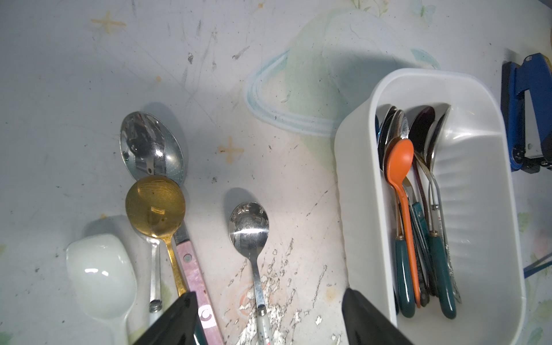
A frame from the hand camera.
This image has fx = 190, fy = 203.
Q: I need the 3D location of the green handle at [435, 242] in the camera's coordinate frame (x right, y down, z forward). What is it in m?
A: [0.184, 0.062, 0.215]
